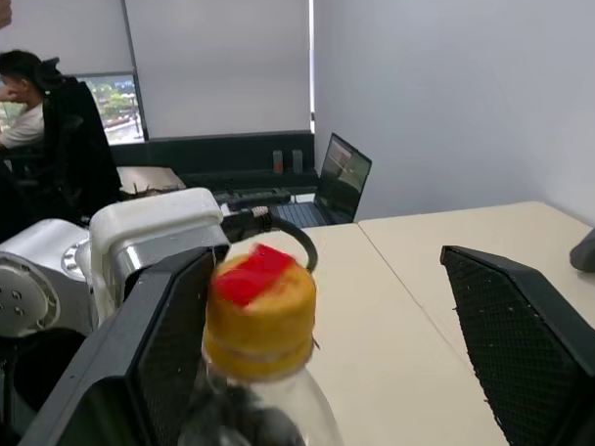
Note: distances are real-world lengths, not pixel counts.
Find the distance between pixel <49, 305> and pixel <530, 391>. 240 millimeters
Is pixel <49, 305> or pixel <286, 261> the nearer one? pixel <286, 261>
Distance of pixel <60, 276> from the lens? 213 millimeters
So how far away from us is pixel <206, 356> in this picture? 110 millimeters
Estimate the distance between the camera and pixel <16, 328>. 230 millimeters
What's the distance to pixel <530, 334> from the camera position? 68 millimeters
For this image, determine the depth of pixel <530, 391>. 69 millimeters
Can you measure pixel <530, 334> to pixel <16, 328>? 271 millimeters
